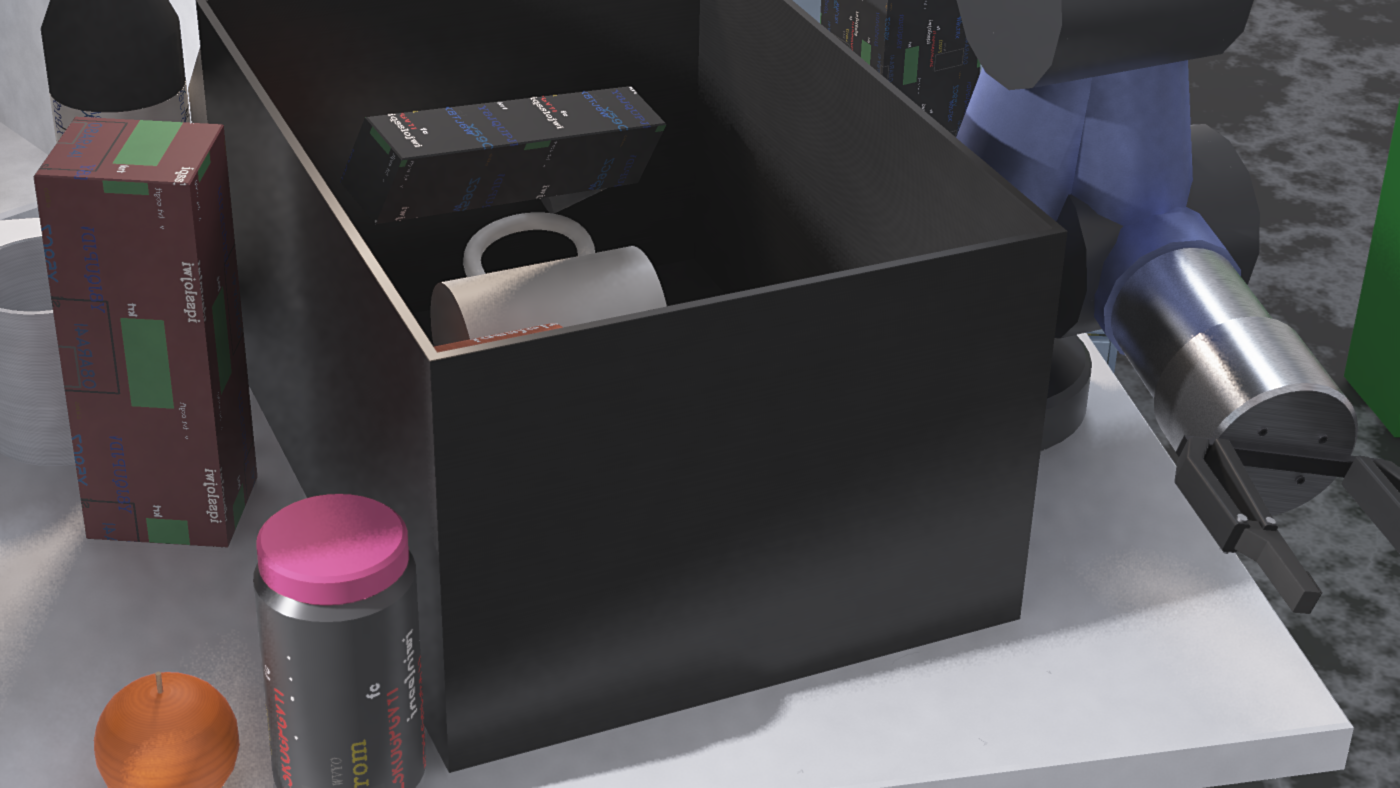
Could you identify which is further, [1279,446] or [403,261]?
[403,261]

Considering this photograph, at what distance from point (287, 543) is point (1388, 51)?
2.620m

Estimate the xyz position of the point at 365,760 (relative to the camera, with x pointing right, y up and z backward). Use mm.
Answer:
(-145, -159, -1002)

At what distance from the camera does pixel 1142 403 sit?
246.2cm

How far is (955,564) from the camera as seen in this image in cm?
111.8

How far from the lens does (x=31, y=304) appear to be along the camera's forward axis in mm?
1287

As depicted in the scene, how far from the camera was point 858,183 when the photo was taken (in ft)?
3.993

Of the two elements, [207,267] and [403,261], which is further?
[403,261]

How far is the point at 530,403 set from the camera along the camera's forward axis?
0.965m

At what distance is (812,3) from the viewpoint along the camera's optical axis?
2.111 m

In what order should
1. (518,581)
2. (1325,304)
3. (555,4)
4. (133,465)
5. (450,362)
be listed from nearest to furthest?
(450,362) < (518,581) < (133,465) < (555,4) < (1325,304)

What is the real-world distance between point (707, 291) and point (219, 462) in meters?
0.370

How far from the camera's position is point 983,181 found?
1.092 m

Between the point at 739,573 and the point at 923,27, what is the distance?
46.3cm

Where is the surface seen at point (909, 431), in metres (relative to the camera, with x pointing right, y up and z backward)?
(0.096, -0.017, -1.062)

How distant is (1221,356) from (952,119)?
0.386m

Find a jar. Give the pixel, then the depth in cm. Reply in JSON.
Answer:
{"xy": [340, 645], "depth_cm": 96.6}

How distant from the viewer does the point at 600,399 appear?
979 mm
